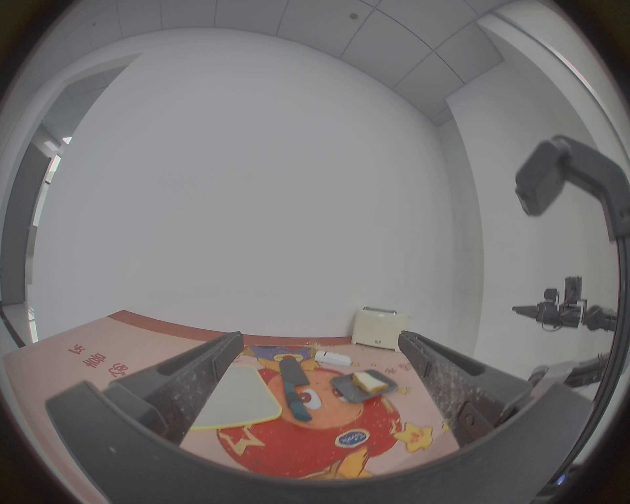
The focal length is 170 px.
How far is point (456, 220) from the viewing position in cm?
67.8

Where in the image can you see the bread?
[369, 381]
